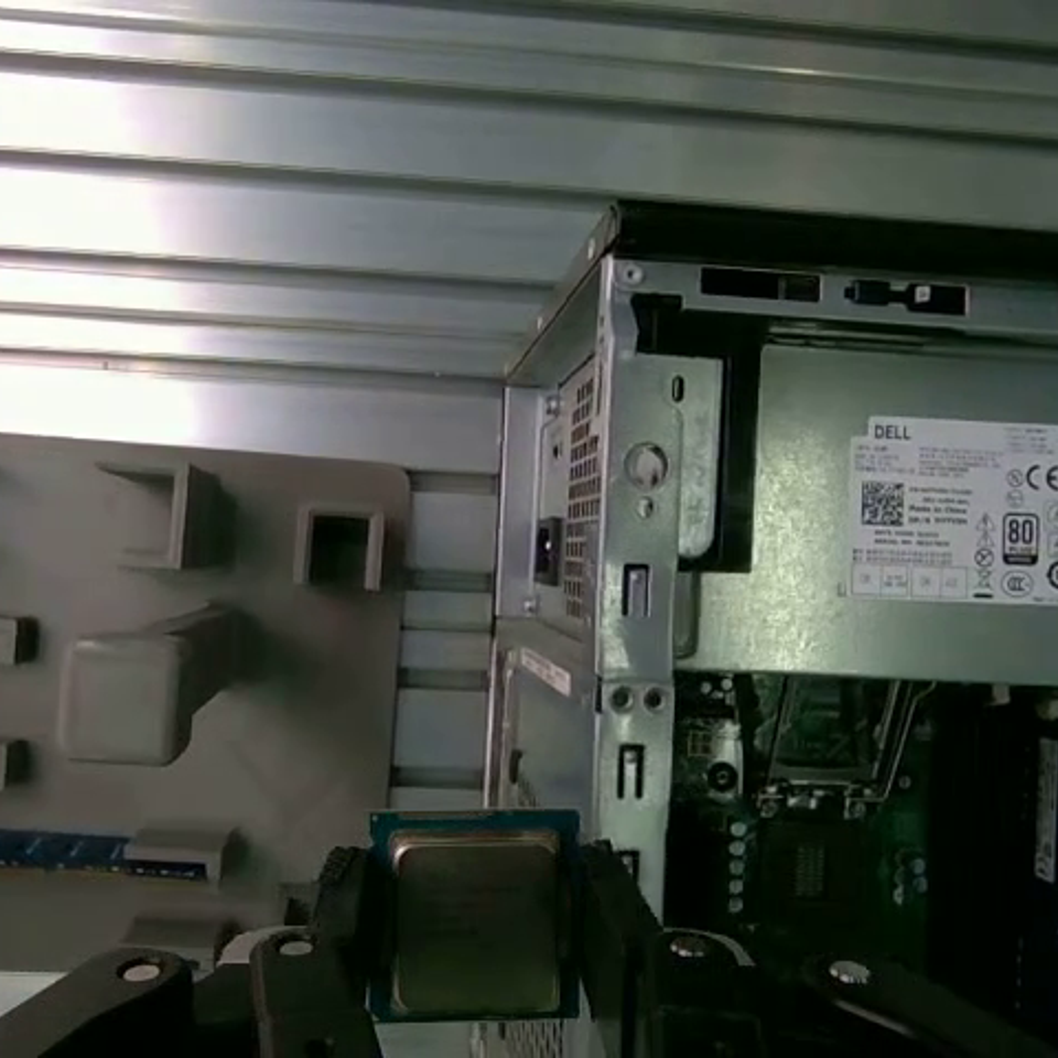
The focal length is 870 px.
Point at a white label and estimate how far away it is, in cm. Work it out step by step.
Position in the image: (970, 512)
Opposite edges: (988, 603), (994, 424)
Span in pixels = sqrt((994 - 988)**2 + (603 - 424)**2) = 179 px
True span ~ 4.2 cm
Distance = focal length * true span / span in pixels = 870 * 4.2 / 179 = 20.4 cm
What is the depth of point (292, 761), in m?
0.343
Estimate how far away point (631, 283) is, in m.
0.189
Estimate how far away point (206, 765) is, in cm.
34.1
